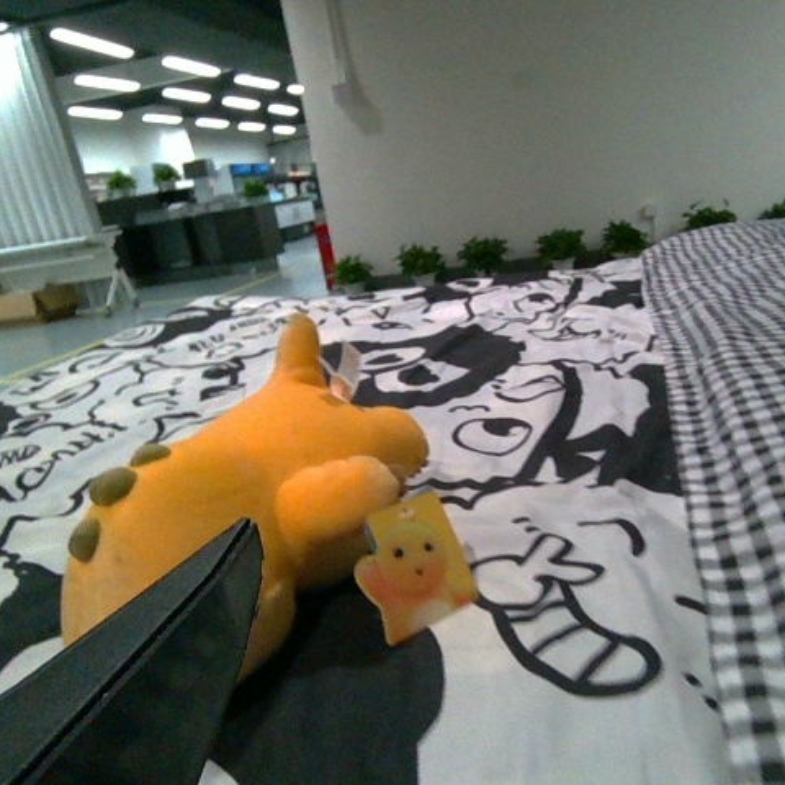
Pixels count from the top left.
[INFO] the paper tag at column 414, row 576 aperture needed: 6 centimetres
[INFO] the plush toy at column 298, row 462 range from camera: 34 centimetres
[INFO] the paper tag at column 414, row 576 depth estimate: 33 centimetres
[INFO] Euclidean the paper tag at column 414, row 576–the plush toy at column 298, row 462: 9 centimetres
